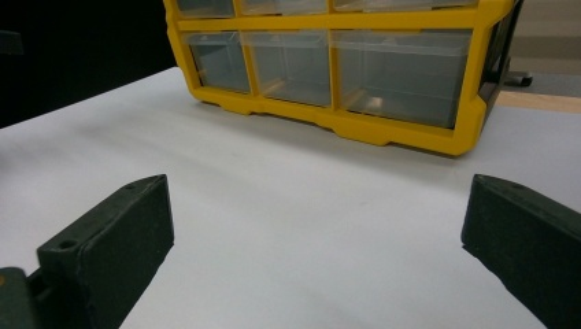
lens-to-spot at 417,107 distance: 268 mm.
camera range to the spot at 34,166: 367 mm.
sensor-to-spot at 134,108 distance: 502 mm.
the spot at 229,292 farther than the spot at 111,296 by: 115 mm.
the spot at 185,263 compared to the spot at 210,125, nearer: The spot at 185,263.
